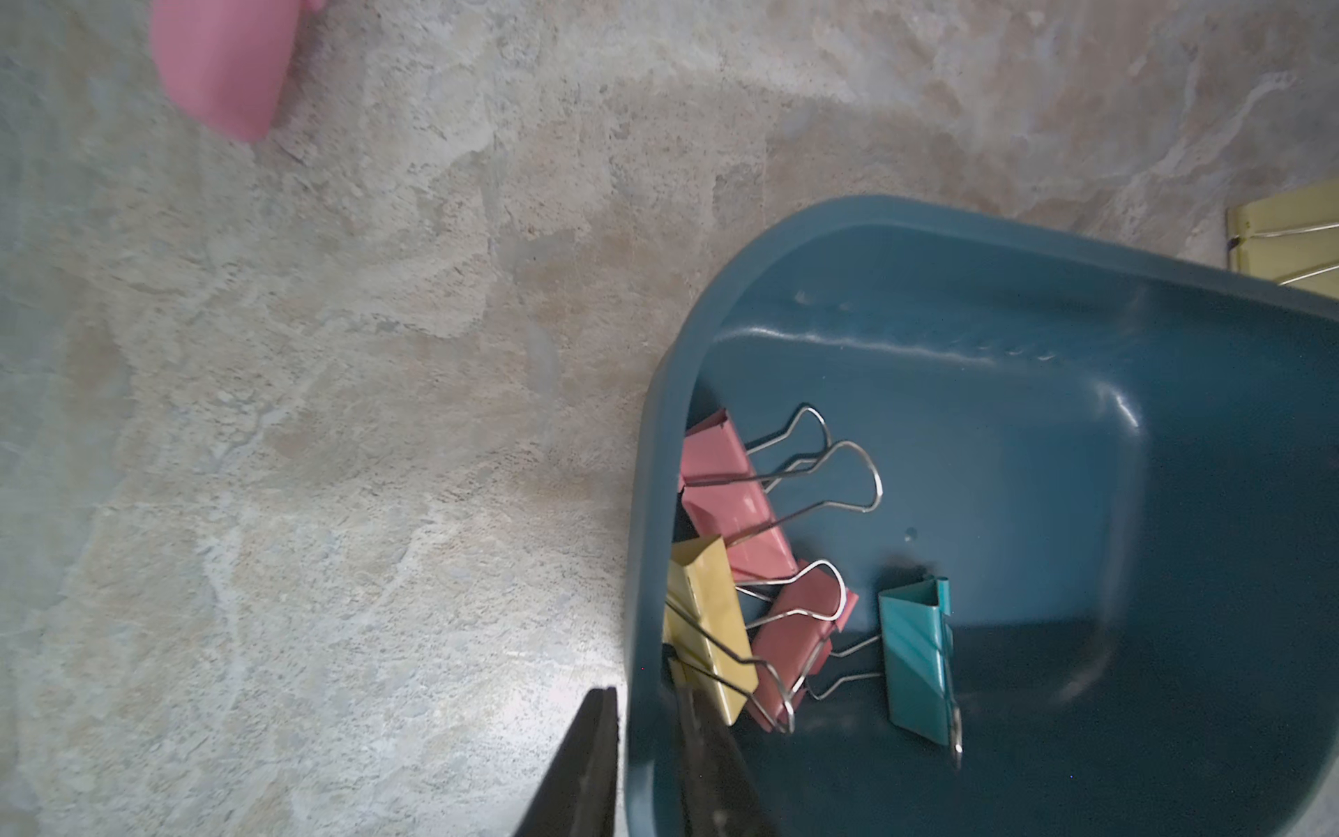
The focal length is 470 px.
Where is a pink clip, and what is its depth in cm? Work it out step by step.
Location: (727, 510)
Edge pixels: (692, 523), (764, 489)
Apparent size = sqrt((764 - 692)^2 + (523 - 489)^2) = 80 px
Actual size: about 2.3 cm
Depth = focal length * actual size / apparent size = 470 * 2.3 / 80 = 13.5 cm
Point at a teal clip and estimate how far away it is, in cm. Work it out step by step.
Location: (913, 605)
Edge pixels: (885, 676), (950, 671)
Apparent size = sqrt((950 - 885)^2 + (676 - 671)^2) = 65 px
Actual size: about 2.3 cm
Depth = focal length * actual size / apparent size = 470 * 2.3 / 65 = 16.6 cm
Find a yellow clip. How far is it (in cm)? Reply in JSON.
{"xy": [704, 594], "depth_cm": 13.3}
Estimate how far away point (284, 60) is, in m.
0.108
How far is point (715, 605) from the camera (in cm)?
13.5
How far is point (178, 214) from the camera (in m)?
0.115
